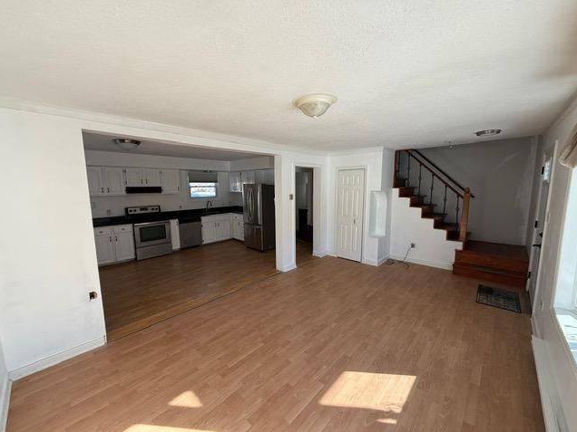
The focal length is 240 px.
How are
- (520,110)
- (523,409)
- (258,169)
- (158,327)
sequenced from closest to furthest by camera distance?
1. (523,409)
2. (520,110)
3. (158,327)
4. (258,169)

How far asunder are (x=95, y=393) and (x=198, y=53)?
2.65 m

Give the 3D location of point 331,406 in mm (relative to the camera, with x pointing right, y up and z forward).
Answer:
(331, -1466, 1815)

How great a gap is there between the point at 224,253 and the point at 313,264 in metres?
2.26

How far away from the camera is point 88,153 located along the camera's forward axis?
4987mm

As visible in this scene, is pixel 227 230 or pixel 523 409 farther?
pixel 227 230

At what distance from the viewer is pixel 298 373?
2.13 meters

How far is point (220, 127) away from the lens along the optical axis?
2862 mm

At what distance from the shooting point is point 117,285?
13.1 feet

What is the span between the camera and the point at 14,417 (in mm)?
1747

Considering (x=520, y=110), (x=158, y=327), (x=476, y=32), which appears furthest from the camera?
(x=158, y=327)

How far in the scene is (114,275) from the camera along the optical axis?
14.5 ft

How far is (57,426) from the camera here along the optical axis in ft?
5.49

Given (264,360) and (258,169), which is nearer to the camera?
(264,360)

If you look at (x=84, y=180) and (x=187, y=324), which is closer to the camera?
(x=84, y=180)

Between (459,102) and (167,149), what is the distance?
4.97m

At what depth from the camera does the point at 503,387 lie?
77.0 inches

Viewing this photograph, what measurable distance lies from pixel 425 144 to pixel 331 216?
2319 mm

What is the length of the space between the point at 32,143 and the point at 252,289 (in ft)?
9.95

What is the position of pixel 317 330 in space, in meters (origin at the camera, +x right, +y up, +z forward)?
(0.34, -1.34, 2.77)

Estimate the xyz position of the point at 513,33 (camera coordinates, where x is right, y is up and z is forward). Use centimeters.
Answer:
(104, 84, 108)

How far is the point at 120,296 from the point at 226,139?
289 cm

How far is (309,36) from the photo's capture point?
110 centimetres
